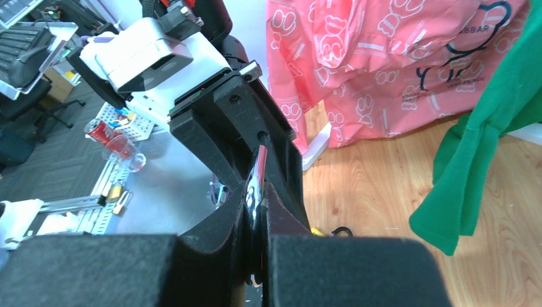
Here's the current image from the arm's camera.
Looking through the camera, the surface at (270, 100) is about 221 millimetres away.
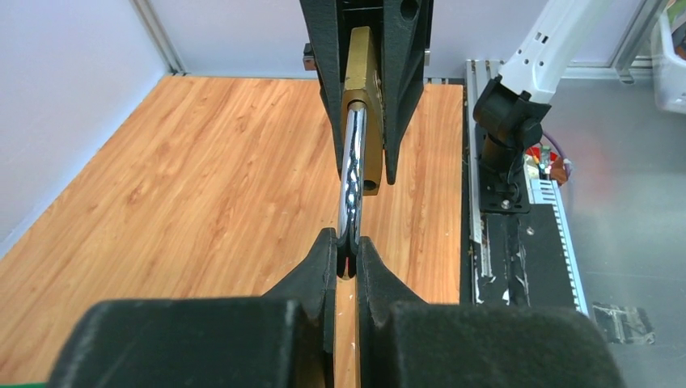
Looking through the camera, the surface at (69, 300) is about 492 millimetres away.
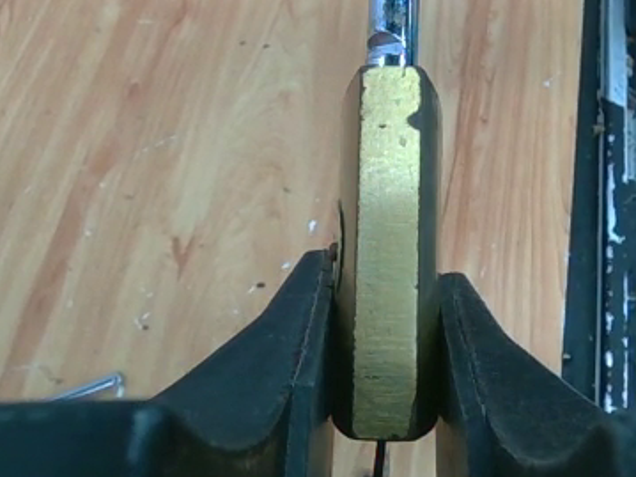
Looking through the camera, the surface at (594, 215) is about 407 millimetres away.
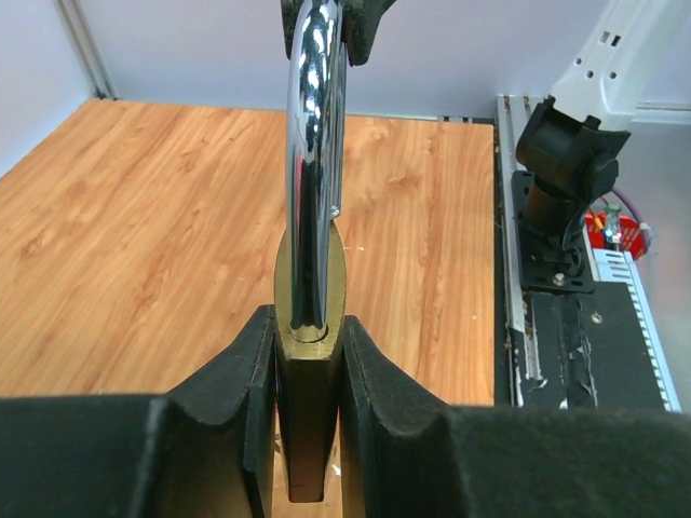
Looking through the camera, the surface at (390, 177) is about 633 millimetres away.
